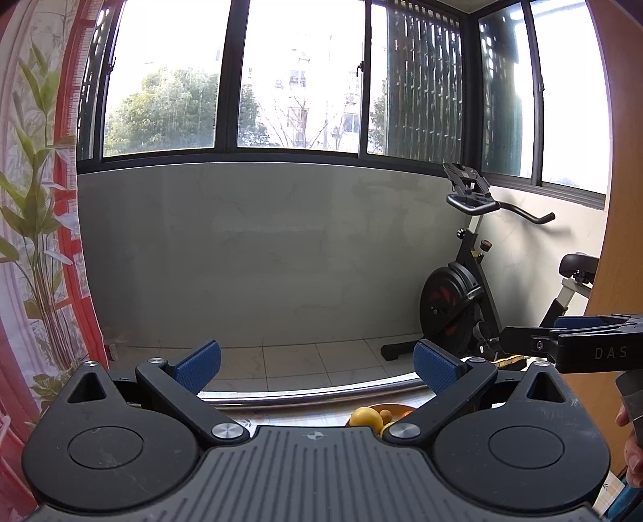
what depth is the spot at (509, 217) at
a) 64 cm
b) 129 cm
b) 129 cm
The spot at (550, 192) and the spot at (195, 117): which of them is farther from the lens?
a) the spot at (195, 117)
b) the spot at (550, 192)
a) the spot at (195, 117)
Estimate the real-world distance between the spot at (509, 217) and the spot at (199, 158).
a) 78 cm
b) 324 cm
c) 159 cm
c) 159 cm
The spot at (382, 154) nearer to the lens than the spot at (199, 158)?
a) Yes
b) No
b) No
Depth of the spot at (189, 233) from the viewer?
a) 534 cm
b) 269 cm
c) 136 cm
c) 136 cm
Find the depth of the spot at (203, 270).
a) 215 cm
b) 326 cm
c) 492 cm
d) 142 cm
d) 142 cm
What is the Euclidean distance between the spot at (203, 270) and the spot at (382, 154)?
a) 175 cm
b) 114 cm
b) 114 cm
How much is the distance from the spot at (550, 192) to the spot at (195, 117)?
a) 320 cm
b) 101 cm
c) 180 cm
c) 180 cm
